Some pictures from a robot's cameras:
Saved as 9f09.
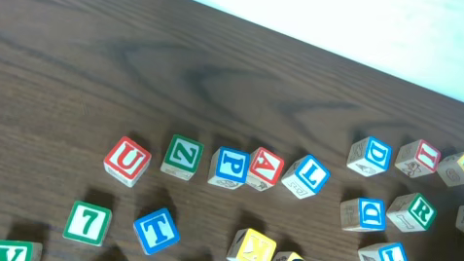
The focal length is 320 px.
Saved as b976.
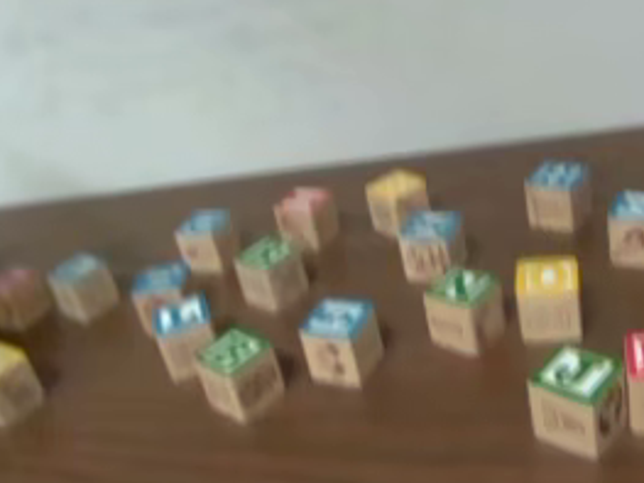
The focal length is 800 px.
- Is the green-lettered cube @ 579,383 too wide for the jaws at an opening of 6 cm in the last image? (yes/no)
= no
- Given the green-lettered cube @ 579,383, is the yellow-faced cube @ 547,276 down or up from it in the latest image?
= up
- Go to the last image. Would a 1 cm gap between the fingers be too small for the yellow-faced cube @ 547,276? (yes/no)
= yes
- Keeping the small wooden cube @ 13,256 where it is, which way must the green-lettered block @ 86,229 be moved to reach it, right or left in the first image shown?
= left
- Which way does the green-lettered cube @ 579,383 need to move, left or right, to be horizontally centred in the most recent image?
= left
